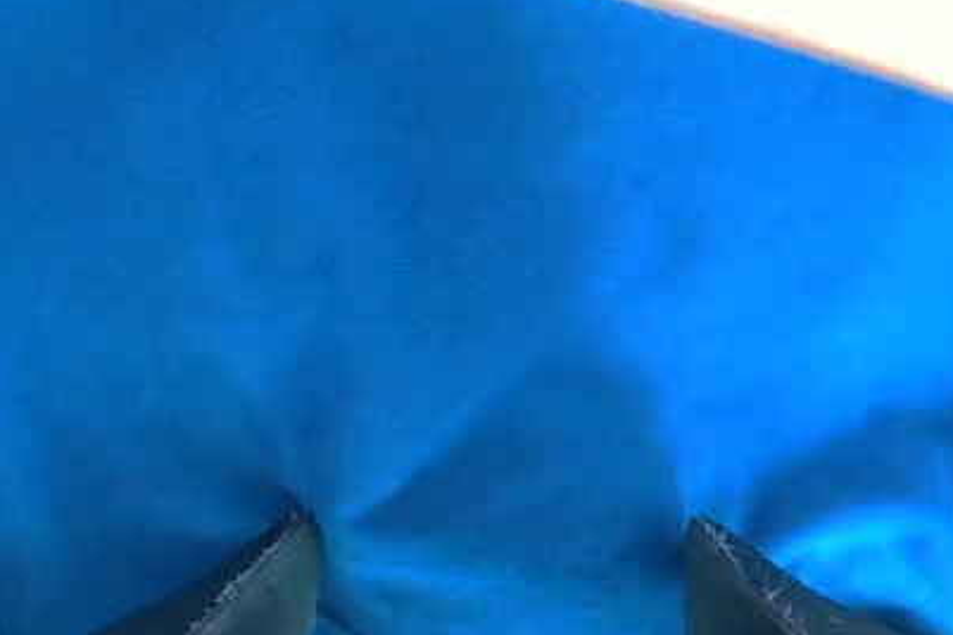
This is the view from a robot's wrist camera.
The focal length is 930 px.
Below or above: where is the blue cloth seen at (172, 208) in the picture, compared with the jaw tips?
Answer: Above.
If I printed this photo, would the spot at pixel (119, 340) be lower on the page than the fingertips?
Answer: No.
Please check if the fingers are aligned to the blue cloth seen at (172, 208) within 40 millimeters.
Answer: No.
